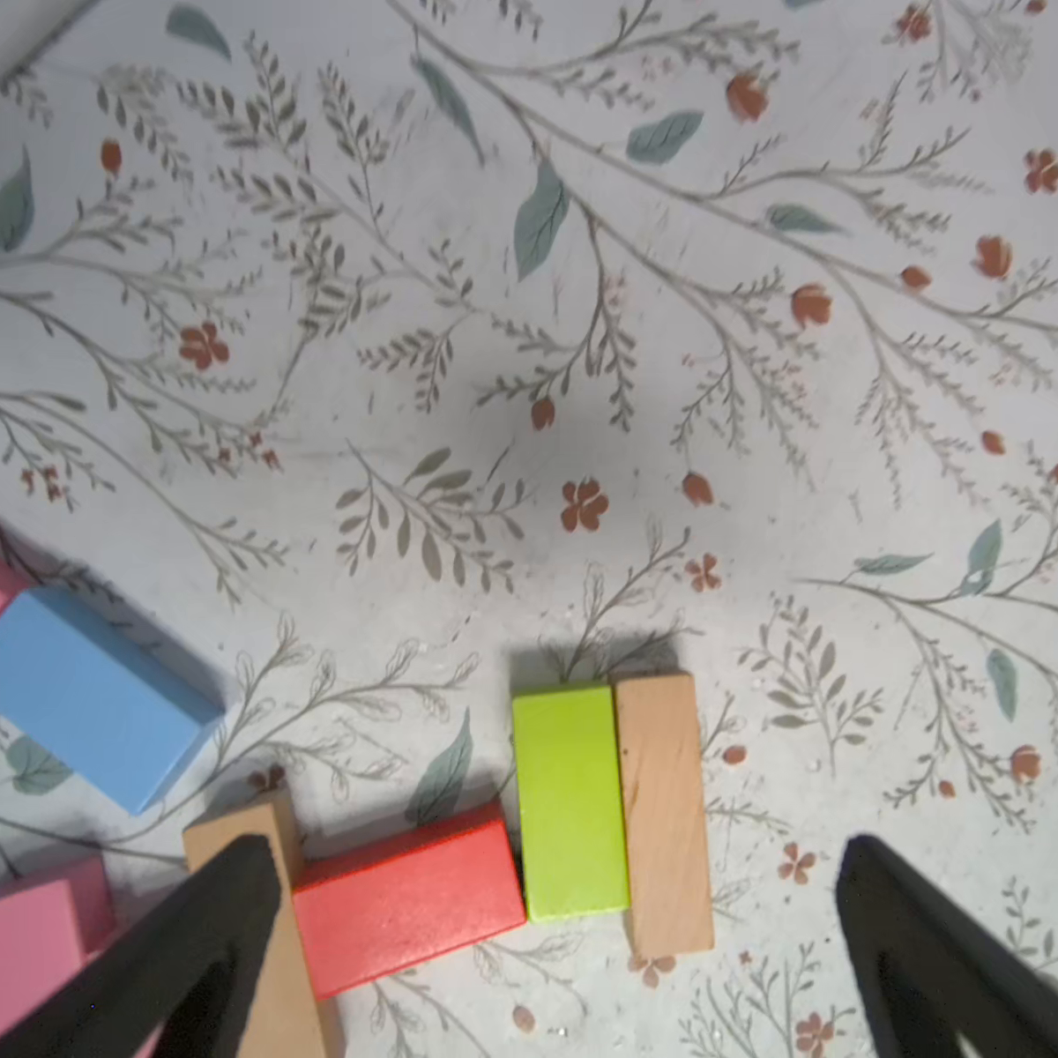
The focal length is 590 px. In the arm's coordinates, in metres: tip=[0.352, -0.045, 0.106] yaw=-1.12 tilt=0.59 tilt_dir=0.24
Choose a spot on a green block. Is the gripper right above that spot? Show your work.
Green block: pixel (563, 721)
Spot straight below the gripper: (517, 745)
Error right in the picture ~ 0.014 m
Error up in the picture ~ 0.006 m
Picture right, in the arm's axes = (cos(yaw), sin(yaw)) = (cos(-1.12), sin(-1.12)) = (0.436, -0.900)
Picture up, in the arm's axes = (-sin(yaw), cos(yaw)) = (0.900, 0.436)
Move = error right * picture right + error up * picture up = 0.014 * (0.436, -0.900) + 0.006 * (0.900, 0.436) = (0.012, -0.010) m
Target = tip + move = (0.352, -0.045) + (0.012, -0.010) = (0.364, -0.055) m
Distance to move = sqrt(0.012**2 + (-0.010)**2) = 0.016 m
Lined up (within 0.02 m)? 0.016 < 0.02, so yes
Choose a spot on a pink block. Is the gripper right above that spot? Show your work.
Pink block: pixel (34, 931)
Spot straight below the gripper: (517, 745)
Error right in the picture ~ -0.126 m
Error up in the picture ~ -0.041 m
Picture right, in the arm's axes = (cos(yaw), sin(yaw)) = (cos(-1.12), sin(-1.12)) = (0.436, -0.900)
Picture up, in the arm's axes = (-sin(yaw), cos(yaw)) = (0.900, 0.436)
Move = error right * picture right + error up * picture up = -0.126 * (0.436, -0.900) + (-0.041) * (0.900, 0.436) = (-0.092, 0.096) m
Target = tip + move = (0.352, -0.045) + (-0.092, 0.096) = (0.260, 0.051) m
Distance to move = sqrt((-0.092)**2 + 0.096**2) = 0.133 m
Lined up (within 0.02 m)? 0.133 >= 0.02, so no
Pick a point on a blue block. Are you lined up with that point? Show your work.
Blue block: pixel (52, 666)
Spot straight below the gripper: (517, 745)
Error right in the picture ~ -0.126 m
Error up in the picture ~ 0.023 m
Picture right, in the arm's axes = (cos(yaw), sin(yaw)) = (cos(-1.12), sin(-1.12)) = (0.436, -0.900)
Picture up, in the arm's axes = (-sin(yaw), cos(yaw)) = (0.900, 0.436)
Move = error right * picture right + error up * picture up = -0.126 * (0.436, -0.900) + 0.023 * (0.900, 0.436) = (-0.034, 0.123) m
Target = tip + move = (0.352, -0.045) + (-0.034, 0.123) = (0.318, 0.078) m
Distance to move = sqrt((-0.034)**2 + 0.123**2) = 0.128 m
Lined up (within 0.02 m)? 0.128 >= 0.02, so no
